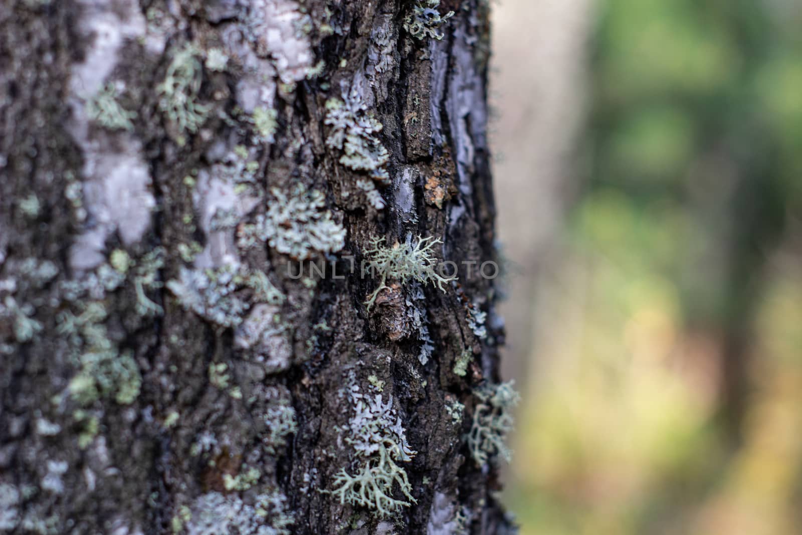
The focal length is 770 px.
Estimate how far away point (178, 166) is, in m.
0.317
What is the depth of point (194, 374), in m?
0.324
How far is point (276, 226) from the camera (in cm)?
33.1
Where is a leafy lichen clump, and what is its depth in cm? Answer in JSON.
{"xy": [375, 457], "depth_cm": 35.4}
